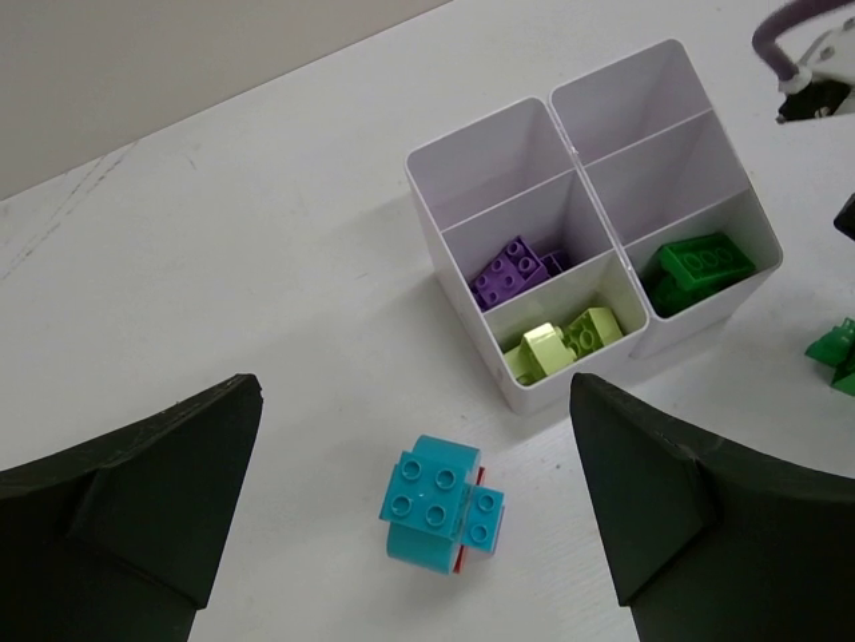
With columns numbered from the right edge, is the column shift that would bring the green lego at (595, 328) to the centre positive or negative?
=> positive
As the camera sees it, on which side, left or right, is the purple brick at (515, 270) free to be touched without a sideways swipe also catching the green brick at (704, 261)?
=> left
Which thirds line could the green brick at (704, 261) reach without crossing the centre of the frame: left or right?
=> right
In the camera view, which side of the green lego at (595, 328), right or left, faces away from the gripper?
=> right
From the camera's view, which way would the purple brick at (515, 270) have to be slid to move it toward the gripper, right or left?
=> left
